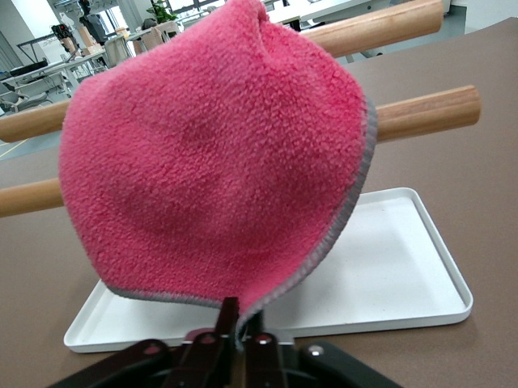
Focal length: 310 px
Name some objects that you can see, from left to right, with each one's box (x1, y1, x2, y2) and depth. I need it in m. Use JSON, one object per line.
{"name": "wooden rod", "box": [0, 86, 481, 217], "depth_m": 0.112}
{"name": "wooden rod", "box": [0, 0, 444, 142], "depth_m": 0.128}
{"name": "white tray", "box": [64, 188, 473, 352], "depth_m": 0.178}

